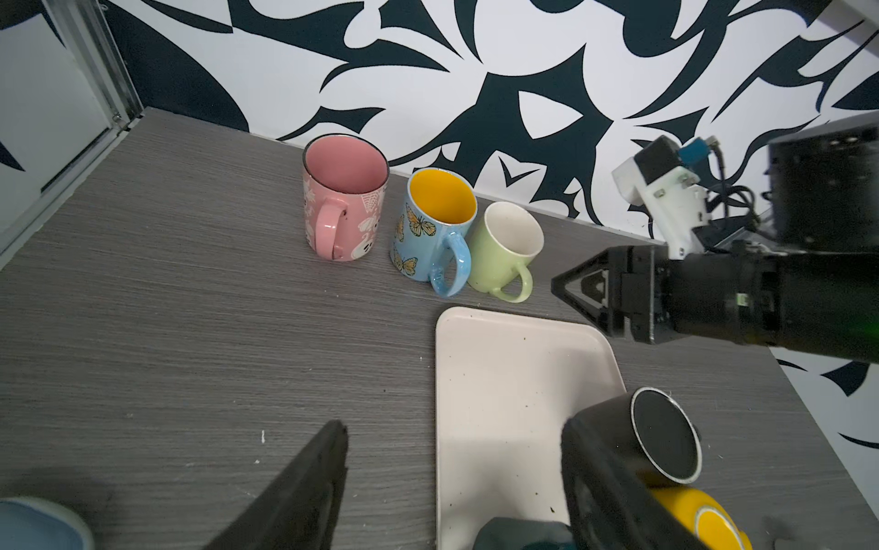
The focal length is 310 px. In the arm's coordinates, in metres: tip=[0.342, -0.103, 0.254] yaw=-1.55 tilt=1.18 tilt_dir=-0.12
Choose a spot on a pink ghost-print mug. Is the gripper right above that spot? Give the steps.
Pink ghost-print mug: pixel (344, 200)
Where the gripper would land: (357, 504)
Offset right in the picture ≈ -0.064 m
Offset up in the picture ≈ 0.218 m
Picture right, in the arm's axes = (cos(yaw), sin(yaw)) = (cos(-1.55), sin(-1.55)) = (0.021, -1.000)
Picture up, in the arm's axes = (-sin(yaw), cos(yaw)) = (1.000, 0.021)
Move = offset right × picture right + offset up × picture up = -0.064 × (0.021, -1.000) + 0.218 × (1.000, 0.021) = (0.217, 0.069) m
Target = tip + move = (0.342, -0.103) + (0.217, 0.069) = (0.559, -0.034) m
Length of the move = √(0.217² + 0.069²) = 0.228 m
Lined up (within 0.02 m)? 0.228 ≥ 0.02, so no
